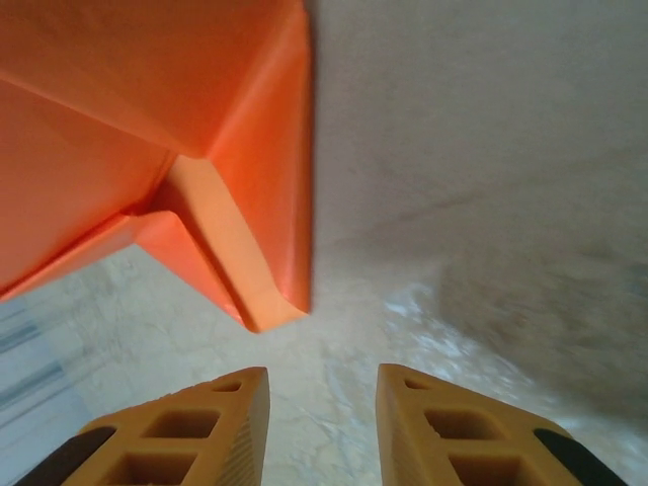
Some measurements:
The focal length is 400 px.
> Which is the far one, pixel [369, 337] or pixel [299, 105]? Format: JSON
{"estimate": "pixel [369, 337]"}
> Measured from the camera, is pixel [44, 403] farther than pixel [280, 378]? Format: JSON
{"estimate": true}
> Find the depth of pixel [448, 86]. (Unit: centimetres) Round it. Format: JSON
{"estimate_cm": 7}
